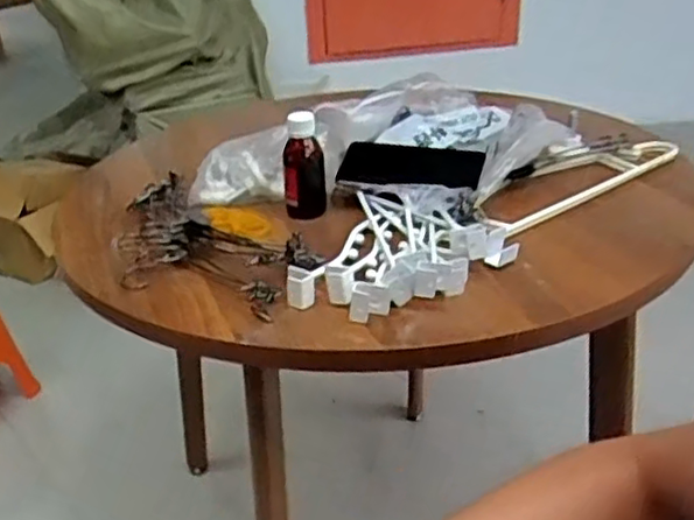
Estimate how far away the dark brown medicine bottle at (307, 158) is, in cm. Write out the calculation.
Edges: (300, 110), (306, 221)
Physical size ≈ 12.4 cm
Apparent size = √((306 − 300)² + (221 − 110)²) = 111 px
Focal length ≈ 740 px
Depth = focal length × physical size / apparent size = 740 × 12.4 / 111 = 82.7 cm
